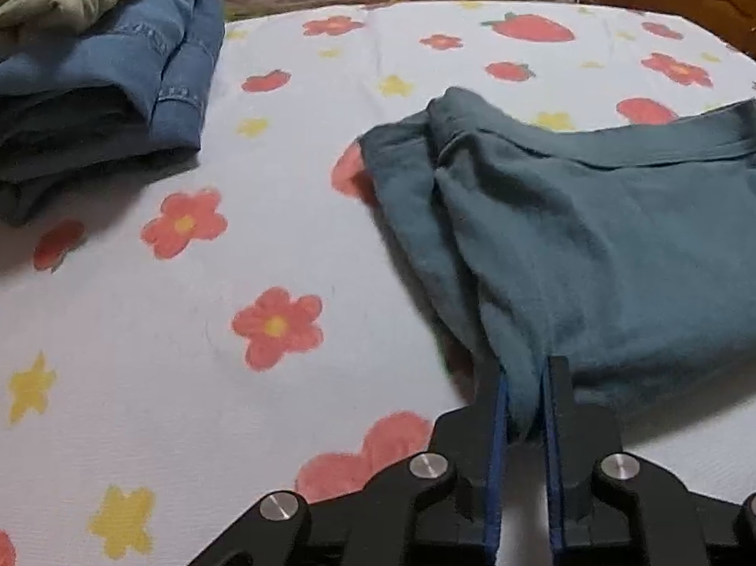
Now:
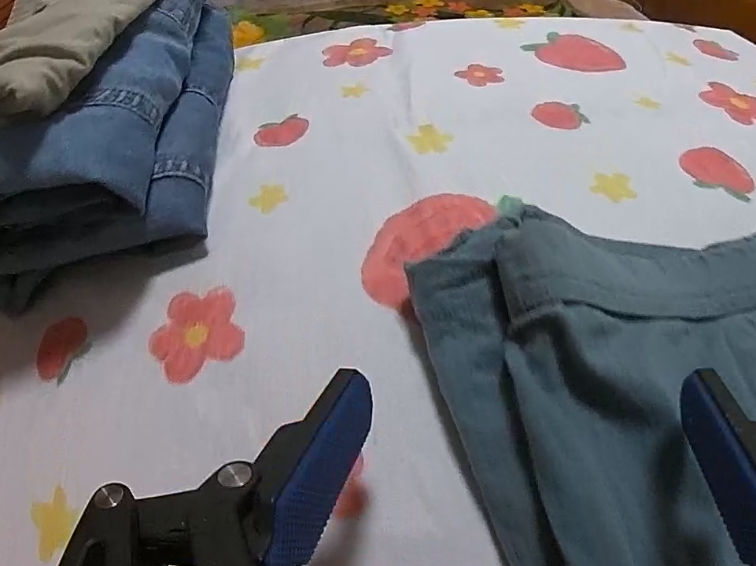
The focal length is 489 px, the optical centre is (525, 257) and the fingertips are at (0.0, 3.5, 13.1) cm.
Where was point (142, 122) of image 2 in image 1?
[154, 51]
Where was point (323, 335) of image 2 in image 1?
[295, 218]
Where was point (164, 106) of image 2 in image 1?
[169, 46]
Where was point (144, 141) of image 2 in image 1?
[154, 66]
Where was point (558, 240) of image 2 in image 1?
[476, 101]
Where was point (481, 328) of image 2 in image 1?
[418, 168]
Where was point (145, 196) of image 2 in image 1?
[150, 111]
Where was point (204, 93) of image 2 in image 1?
[201, 45]
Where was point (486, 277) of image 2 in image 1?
[422, 136]
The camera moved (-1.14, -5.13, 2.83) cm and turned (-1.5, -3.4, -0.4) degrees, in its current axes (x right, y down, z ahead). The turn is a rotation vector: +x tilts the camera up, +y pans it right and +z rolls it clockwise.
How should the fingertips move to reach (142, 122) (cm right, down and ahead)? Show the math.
Match in image 1: (154, 51)
Lens distortion: too large to triangulate
Depth by eye ≈ 15.5 cm
Right of the camera ≈ -16.3 cm
Down from the camera ≈ -5.8 cm
Offset = (right, down, depth) - fingertips = (-16.3, -5.8, 15.5) - (0.0, 3.5, 13.1) = (-16.3, -9.3, 2.4) cm
Between the fingers? no
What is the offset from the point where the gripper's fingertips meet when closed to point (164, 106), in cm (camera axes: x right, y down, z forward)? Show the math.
Match in image 1: (169, 46)
Lens distortion: too large to triangulate
Depth by eye ≈ 17.5 cm
Right of the camera ≈ -17.0 cm
Down from the camera ≈ -7.1 cm
Offset = (right, down, depth) - fingertips = (-17.0, -7.1, 17.5) - (0.0, 3.5, 13.1) = (-17.0, -10.6, 4.4) cm
Between the fingers? no
